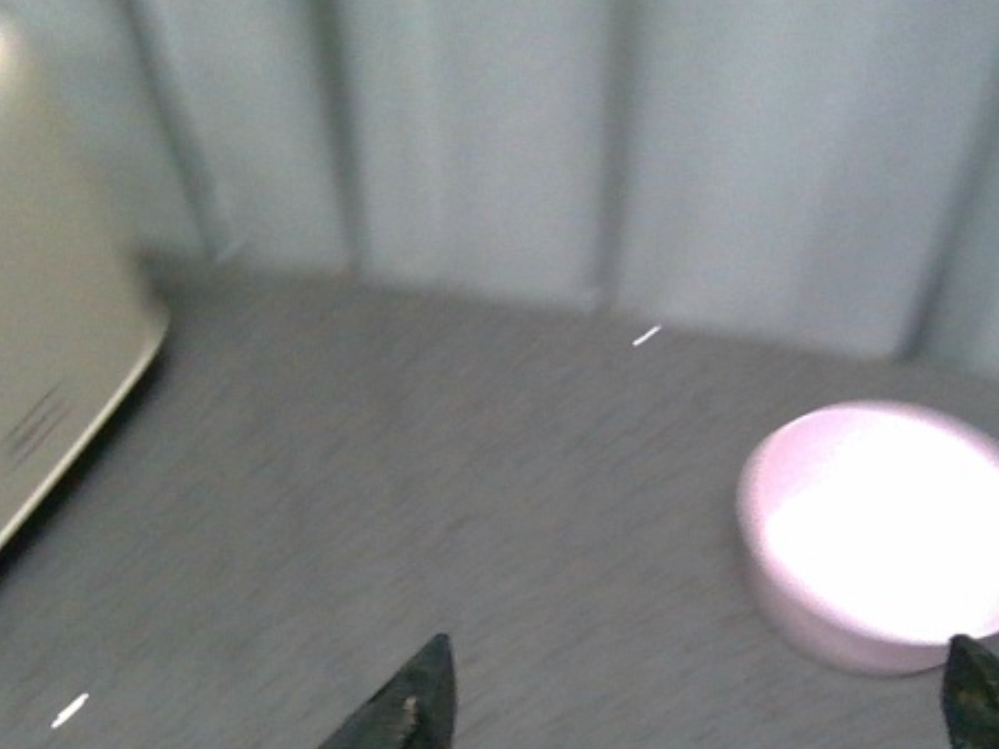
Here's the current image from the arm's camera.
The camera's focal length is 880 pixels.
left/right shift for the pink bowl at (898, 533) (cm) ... right 12.1
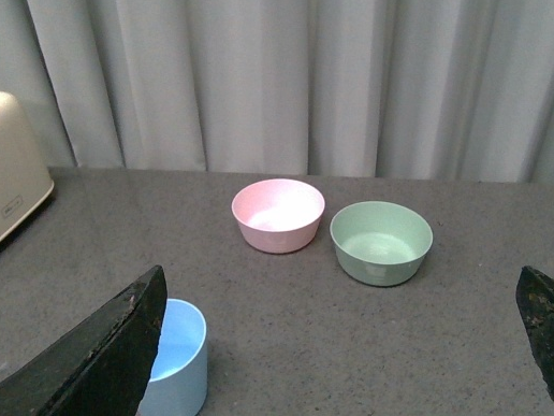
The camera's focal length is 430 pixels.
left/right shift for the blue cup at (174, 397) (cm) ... left 10.2
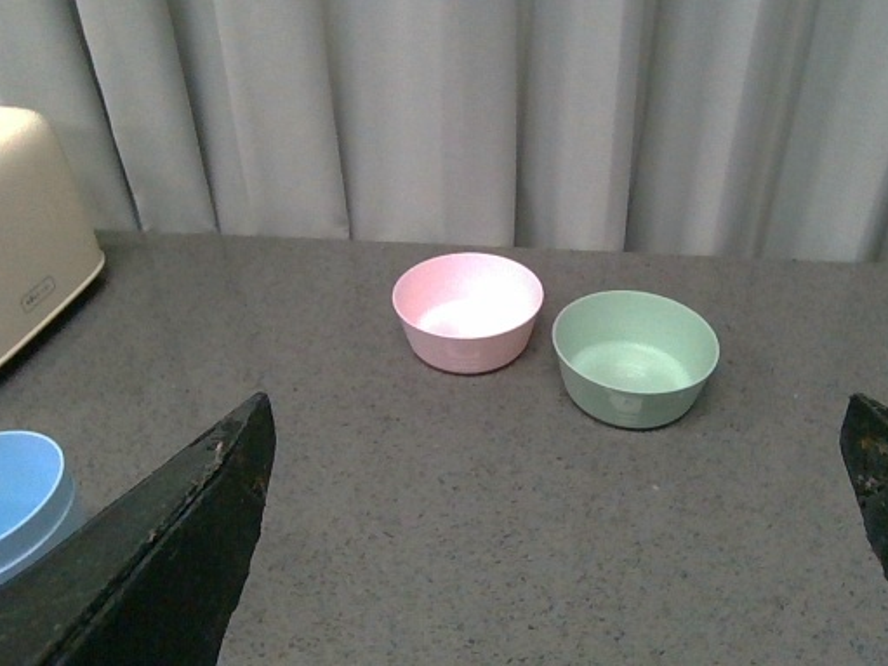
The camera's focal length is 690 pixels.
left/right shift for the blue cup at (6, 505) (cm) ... left 26.0
